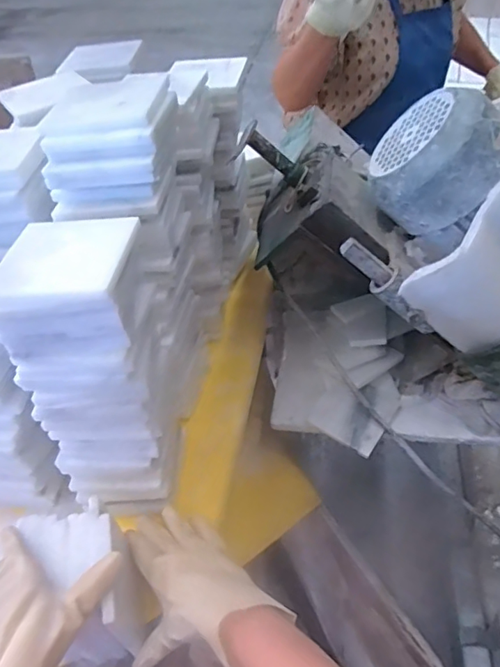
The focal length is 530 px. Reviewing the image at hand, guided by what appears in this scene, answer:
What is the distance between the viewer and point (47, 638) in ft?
1.303

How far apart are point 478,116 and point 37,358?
0.475 m

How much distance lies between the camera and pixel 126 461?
1.727ft

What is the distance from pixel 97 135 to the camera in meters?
0.451

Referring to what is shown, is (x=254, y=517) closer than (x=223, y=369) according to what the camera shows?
Yes

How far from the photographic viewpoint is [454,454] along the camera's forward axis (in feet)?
4.178

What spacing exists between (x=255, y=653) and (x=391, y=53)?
41.72 inches

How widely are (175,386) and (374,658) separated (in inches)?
22.35

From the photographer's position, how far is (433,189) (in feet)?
1.789

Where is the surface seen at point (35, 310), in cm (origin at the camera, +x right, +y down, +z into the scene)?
(-15.8, -1.7, 39.0)

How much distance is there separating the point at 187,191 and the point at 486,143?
1.038 feet

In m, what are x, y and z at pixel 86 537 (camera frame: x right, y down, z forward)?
(-0.154, 0.192, 0.496)

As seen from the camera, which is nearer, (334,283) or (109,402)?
(109,402)

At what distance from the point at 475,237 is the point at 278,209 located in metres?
0.269

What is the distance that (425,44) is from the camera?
3.545 feet

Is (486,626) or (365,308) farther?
(486,626)

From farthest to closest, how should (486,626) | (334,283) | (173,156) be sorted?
(486,626)
(334,283)
(173,156)

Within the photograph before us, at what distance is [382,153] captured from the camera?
621mm

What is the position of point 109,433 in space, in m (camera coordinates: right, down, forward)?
(-0.131, 0.094, 0.496)

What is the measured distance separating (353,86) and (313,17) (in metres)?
0.272

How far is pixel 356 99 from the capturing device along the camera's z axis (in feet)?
3.615

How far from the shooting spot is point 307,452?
60.85 inches

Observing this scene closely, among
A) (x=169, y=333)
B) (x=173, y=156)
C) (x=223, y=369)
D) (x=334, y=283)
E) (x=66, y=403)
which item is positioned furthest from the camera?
(x=334, y=283)
